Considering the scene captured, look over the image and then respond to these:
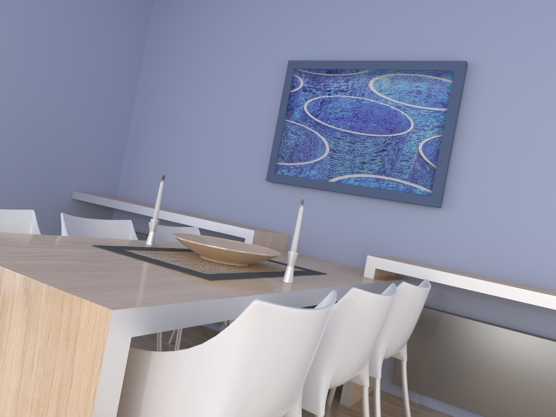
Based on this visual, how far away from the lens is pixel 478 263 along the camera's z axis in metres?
2.83

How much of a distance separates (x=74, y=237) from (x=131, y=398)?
3.49 feet

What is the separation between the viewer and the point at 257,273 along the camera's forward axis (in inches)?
77.8

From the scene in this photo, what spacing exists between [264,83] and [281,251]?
1318 millimetres

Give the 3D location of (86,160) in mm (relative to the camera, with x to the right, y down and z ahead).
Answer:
(-1614, -401, 4060)

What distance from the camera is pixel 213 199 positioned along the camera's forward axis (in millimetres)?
3844

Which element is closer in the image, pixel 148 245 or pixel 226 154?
pixel 148 245

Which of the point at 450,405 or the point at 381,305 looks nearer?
the point at 381,305

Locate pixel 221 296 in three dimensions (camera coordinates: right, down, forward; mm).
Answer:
(-160, 251, 1371)

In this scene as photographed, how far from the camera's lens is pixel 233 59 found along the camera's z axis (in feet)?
12.7

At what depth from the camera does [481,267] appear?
9.26 ft

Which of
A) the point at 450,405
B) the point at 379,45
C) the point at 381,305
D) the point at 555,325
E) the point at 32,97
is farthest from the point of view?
the point at 32,97

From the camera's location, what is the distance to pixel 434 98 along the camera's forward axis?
9.81 feet

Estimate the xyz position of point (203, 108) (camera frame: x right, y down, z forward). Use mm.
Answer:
(-619, -826, 3990)

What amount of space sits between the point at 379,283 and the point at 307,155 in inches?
46.4

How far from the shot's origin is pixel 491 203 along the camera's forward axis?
2.83 m

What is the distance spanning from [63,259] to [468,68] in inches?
101

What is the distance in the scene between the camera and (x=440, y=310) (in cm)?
289

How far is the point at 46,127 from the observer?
3.71 m

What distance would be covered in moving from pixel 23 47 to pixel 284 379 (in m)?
3.34

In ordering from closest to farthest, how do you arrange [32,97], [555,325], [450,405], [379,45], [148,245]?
[148,245]
[555,325]
[450,405]
[379,45]
[32,97]

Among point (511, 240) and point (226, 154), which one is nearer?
point (511, 240)

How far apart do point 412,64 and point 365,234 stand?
3.72 ft
